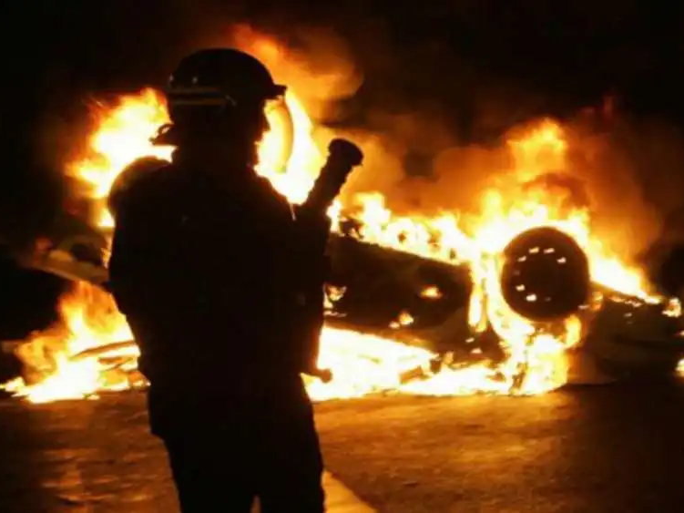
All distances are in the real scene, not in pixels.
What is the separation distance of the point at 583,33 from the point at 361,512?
29.3 ft

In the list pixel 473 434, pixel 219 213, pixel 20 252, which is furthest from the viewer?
pixel 20 252

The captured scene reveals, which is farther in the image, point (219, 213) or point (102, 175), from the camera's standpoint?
point (102, 175)

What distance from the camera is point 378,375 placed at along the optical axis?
9.37m

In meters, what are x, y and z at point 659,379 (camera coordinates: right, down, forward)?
(2.58, 1.00, 9.42)

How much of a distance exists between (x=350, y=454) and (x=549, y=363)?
293 centimetres

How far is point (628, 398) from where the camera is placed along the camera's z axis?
8.67 metres

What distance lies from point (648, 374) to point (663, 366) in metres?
0.29

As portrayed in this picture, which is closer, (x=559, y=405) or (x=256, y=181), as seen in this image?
(x=256, y=181)

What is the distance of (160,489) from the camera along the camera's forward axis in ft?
20.8

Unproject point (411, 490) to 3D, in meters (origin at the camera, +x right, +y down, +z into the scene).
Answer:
(0.37, 1.26, 6.26)

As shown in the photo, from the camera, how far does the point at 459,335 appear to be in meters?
9.37

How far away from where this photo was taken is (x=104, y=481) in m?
6.61

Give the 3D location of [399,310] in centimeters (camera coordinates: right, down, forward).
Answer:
(46, 43, 929)

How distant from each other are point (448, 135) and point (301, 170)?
118 inches

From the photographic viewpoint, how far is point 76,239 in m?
9.54

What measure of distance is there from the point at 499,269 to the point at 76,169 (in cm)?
401

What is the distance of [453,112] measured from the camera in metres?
13.3

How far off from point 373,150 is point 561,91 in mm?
2425

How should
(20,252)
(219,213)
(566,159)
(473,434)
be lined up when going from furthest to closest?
(566,159) → (20,252) → (473,434) → (219,213)

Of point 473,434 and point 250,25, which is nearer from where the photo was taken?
point 473,434

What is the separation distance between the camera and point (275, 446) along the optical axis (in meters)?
3.09

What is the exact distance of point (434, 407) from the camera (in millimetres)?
8452
